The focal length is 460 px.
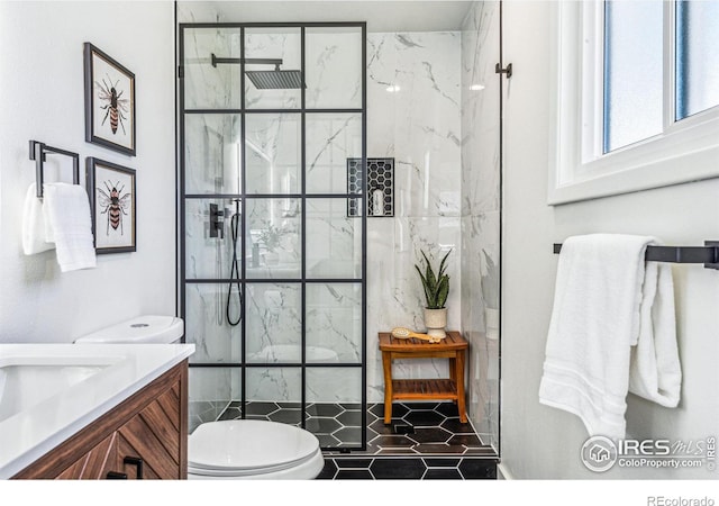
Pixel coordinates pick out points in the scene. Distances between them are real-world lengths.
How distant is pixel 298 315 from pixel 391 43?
1.73 m

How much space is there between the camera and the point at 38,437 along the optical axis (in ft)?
1.93

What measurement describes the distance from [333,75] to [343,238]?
697 mm

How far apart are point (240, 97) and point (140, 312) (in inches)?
37.9

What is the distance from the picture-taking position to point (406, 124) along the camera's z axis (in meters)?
2.73

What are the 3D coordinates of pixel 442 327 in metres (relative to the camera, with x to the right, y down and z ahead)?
(0.46, 0.42, 2.58)

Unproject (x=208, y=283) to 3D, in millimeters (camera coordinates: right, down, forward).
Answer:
(-659, 135, 2010)

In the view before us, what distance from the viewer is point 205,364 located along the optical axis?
202cm

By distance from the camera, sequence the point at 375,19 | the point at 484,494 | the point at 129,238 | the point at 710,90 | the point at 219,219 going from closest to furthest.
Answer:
the point at 484,494, the point at 710,90, the point at 129,238, the point at 219,219, the point at 375,19

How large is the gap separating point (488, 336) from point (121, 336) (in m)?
1.50

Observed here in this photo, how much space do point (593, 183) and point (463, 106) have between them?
170 cm

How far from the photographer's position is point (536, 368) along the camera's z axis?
1542mm

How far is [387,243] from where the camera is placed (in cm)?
274

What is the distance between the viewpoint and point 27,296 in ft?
3.65

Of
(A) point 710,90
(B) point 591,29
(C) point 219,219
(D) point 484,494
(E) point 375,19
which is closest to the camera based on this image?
(D) point 484,494

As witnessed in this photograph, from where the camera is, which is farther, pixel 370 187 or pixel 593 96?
pixel 370 187

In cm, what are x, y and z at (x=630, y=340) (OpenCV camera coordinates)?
(49, 16, 83)

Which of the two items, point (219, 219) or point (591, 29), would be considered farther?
point (219, 219)

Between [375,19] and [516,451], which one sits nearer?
[516,451]

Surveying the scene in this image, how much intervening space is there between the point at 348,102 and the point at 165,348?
1335 mm

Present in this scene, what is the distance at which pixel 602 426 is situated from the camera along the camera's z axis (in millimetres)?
854

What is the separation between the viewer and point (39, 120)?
115 centimetres

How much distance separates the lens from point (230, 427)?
164 cm
